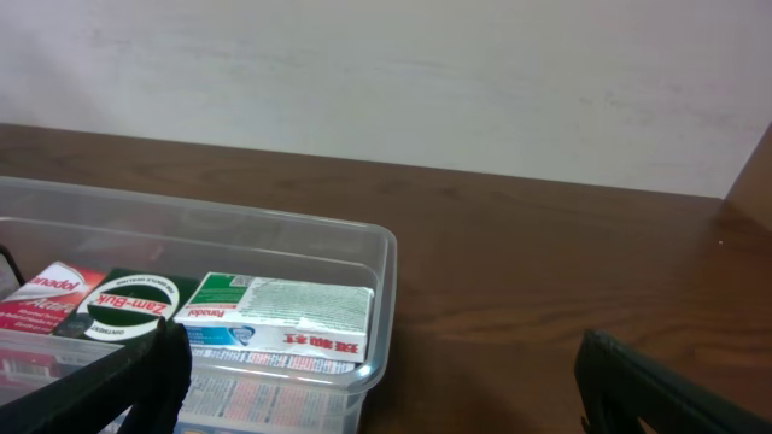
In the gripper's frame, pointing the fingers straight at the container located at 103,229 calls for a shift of 21 cm to the left and 6 cm down.
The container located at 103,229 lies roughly 29 cm from the fingertips.
